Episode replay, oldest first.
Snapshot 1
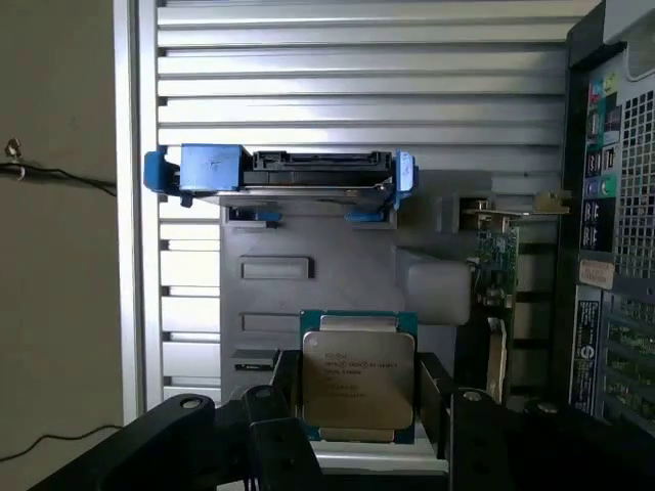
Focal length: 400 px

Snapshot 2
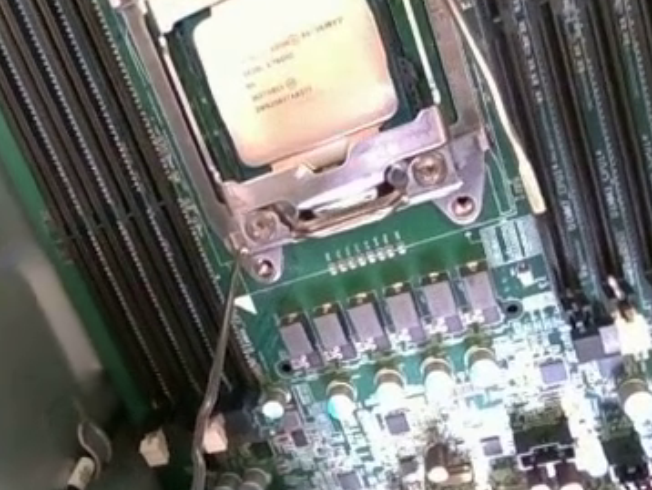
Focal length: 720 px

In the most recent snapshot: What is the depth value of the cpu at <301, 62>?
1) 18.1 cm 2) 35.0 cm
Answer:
1)
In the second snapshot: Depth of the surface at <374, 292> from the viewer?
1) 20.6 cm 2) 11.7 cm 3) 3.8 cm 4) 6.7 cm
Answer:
1)
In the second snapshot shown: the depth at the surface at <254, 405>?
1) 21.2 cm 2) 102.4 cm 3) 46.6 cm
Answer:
1)
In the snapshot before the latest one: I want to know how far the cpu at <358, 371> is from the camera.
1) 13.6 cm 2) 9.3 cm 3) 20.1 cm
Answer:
1)
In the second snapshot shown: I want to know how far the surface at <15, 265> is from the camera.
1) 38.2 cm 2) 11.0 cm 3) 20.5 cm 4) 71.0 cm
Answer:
3)
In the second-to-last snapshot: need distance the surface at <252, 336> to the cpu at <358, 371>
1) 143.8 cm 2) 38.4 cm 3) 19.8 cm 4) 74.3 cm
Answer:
3)
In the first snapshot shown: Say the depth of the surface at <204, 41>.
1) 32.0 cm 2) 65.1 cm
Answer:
1)
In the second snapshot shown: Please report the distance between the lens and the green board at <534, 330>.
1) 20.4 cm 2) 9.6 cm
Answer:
1)
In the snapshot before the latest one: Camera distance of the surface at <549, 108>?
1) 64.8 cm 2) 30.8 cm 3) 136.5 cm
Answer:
2)
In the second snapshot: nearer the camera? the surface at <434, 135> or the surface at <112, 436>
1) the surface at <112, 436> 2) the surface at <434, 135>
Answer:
2)
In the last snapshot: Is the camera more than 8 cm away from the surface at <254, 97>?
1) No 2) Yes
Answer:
2)
